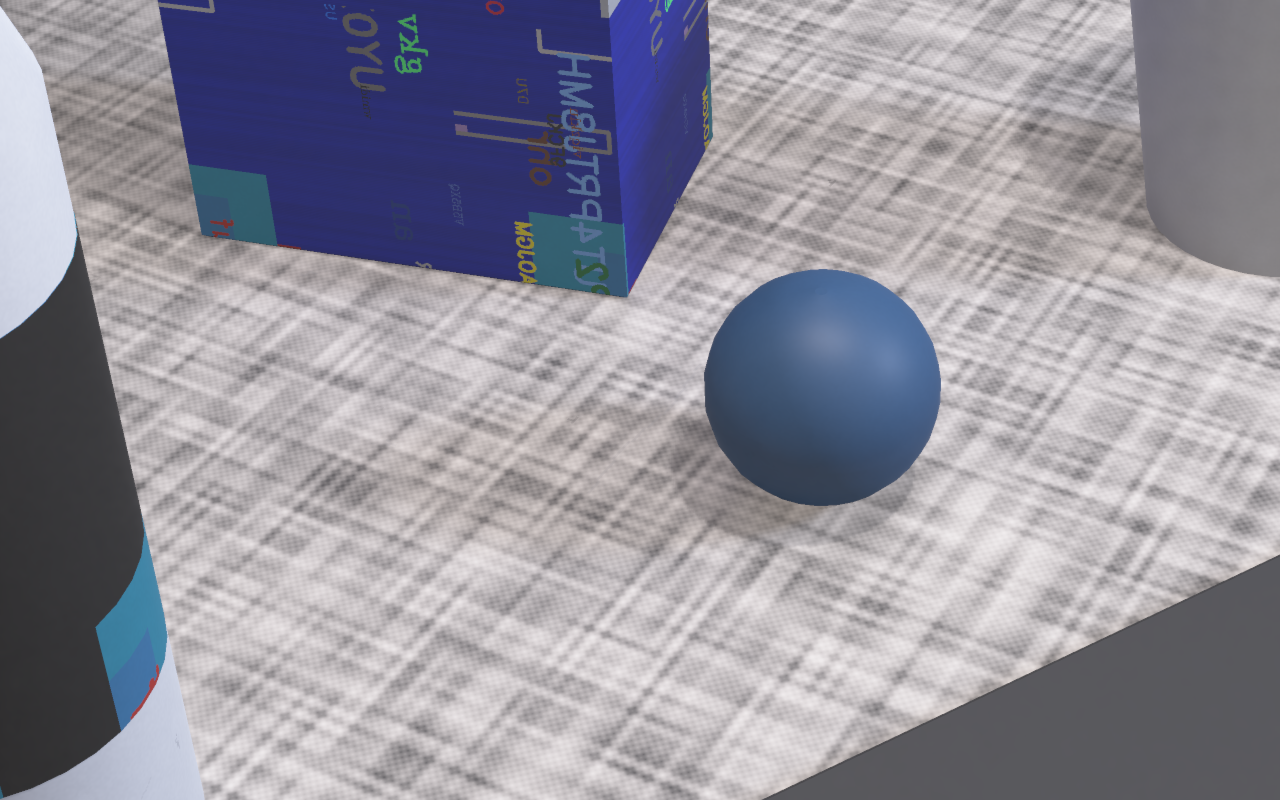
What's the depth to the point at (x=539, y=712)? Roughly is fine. 0.44 m
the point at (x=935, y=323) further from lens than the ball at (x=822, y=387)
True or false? true
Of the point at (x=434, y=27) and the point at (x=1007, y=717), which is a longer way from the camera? the point at (x=434, y=27)
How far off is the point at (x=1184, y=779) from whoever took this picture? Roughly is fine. 0.40 m
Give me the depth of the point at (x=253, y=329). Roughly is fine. 0.53 m
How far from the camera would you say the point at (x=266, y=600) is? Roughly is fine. 0.46 m
